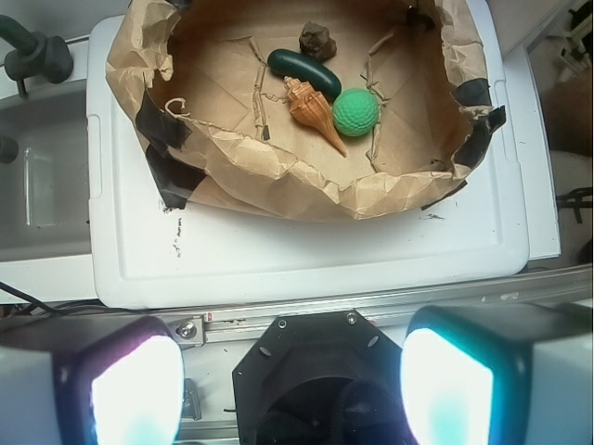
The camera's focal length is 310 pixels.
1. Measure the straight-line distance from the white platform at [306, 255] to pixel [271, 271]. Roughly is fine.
around 0.03 m
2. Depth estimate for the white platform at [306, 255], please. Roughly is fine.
around 0.28 m
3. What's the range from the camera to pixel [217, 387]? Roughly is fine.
around 0.27 m
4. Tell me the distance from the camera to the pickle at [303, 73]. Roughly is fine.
around 0.27 m
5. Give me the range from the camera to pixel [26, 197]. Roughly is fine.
around 0.30 m
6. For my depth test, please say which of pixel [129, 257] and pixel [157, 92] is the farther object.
pixel [129, 257]
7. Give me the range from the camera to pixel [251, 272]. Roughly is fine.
around 0.28 m
